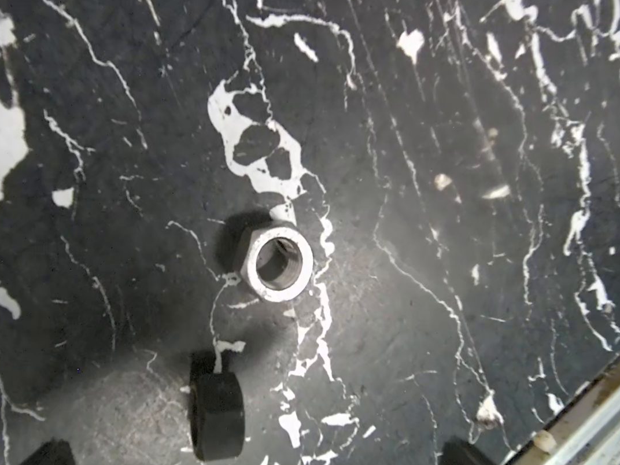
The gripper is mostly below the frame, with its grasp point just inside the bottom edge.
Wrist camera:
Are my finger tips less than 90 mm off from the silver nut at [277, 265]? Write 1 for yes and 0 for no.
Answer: 1
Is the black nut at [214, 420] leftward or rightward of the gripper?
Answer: left
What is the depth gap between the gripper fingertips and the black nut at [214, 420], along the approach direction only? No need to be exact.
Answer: 2 cm
